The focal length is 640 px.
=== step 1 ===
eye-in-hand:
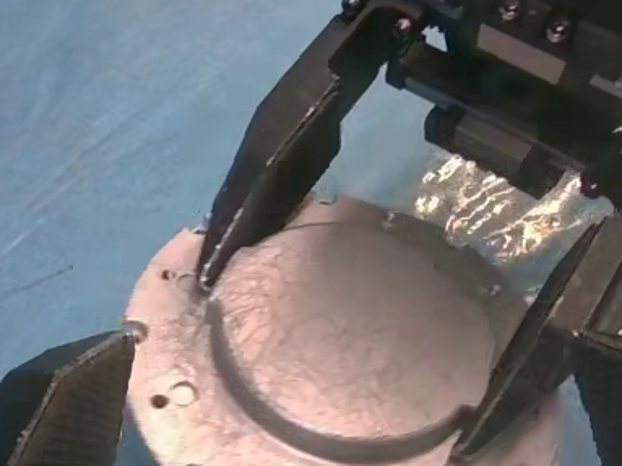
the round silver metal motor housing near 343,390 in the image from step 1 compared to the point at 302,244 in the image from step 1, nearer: the round silver metal motor housing near 343,390 in the image from step 1
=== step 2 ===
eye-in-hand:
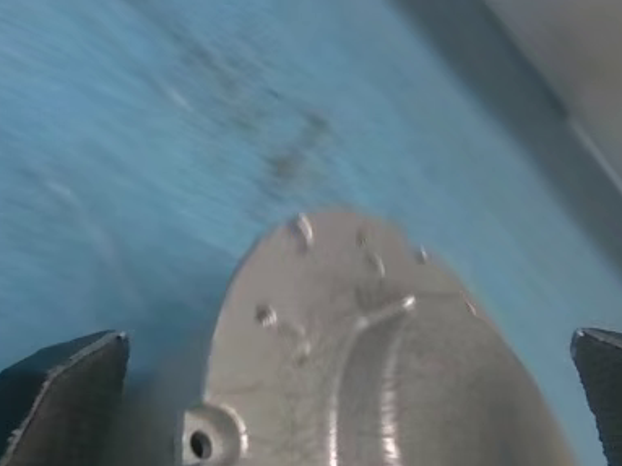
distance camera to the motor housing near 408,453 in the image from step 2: 8.5 centimetres
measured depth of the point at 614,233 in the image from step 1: 12.3 centimetres
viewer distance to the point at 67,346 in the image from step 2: 8.7 centimetres
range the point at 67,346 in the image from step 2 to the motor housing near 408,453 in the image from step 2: 4.9 centimetres
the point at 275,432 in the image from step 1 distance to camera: 11.7 centimetres
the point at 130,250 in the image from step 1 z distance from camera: 19.9 centimetres
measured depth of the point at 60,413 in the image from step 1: 7.2 centimetres
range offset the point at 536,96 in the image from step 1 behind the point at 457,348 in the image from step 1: 2.6 centimetres
